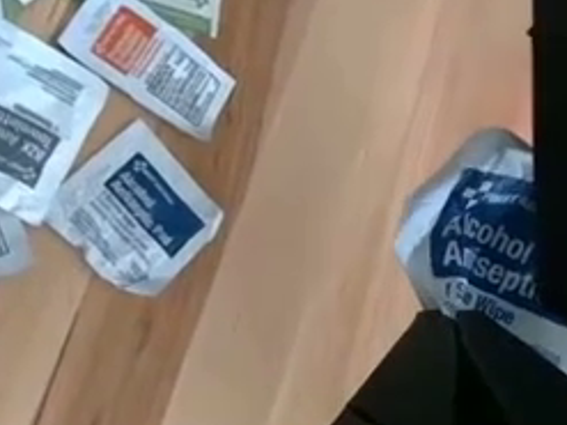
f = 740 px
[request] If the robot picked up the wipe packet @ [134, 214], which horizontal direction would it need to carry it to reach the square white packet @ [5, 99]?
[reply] left
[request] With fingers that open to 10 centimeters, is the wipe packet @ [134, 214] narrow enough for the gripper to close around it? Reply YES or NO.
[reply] YES
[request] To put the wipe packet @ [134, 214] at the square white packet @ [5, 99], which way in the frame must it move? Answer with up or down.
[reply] up
